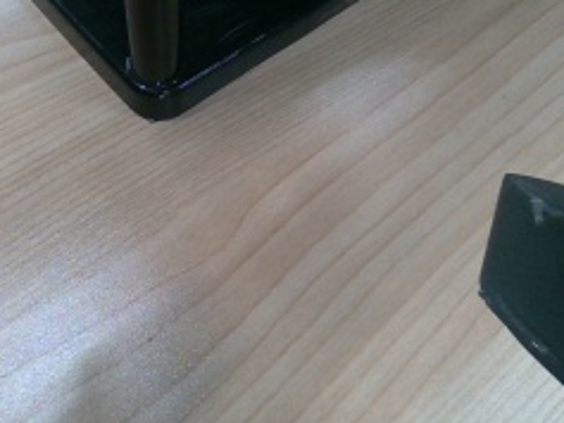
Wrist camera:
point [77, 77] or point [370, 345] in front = Point [370, 345]
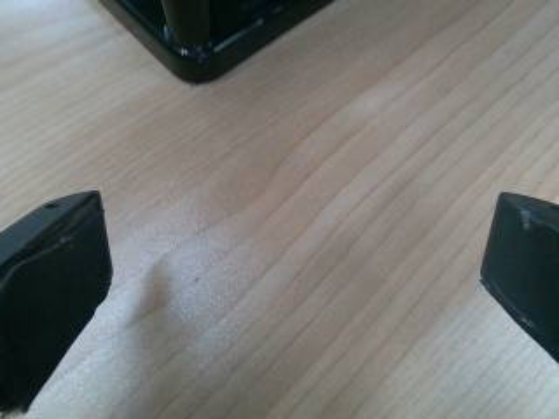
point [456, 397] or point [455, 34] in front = Point [456, 397]
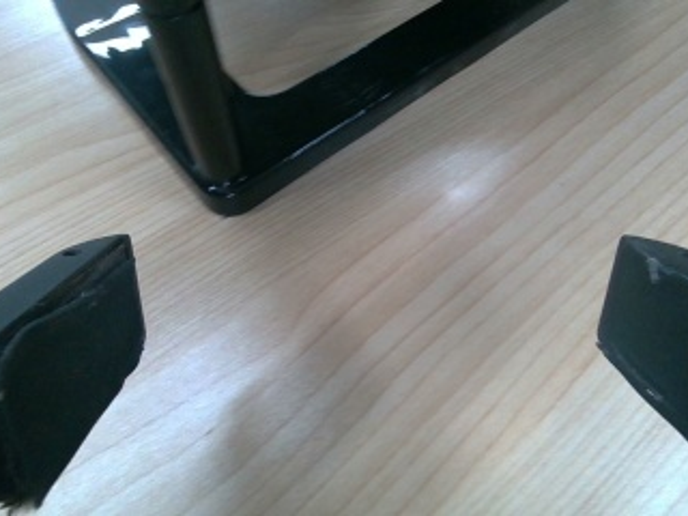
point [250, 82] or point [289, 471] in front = Point [289, 471]
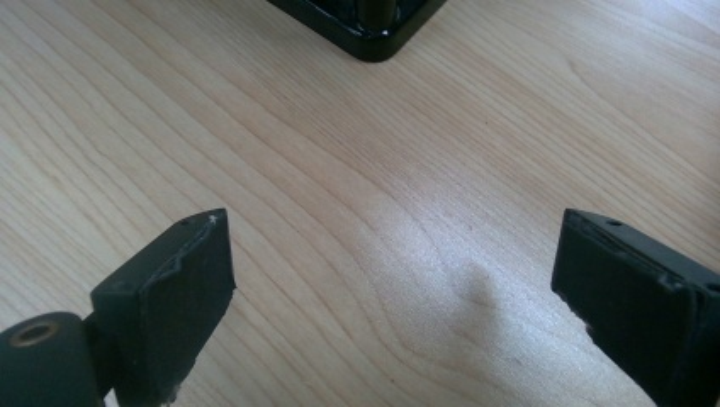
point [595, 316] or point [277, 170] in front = Point [595, 316]
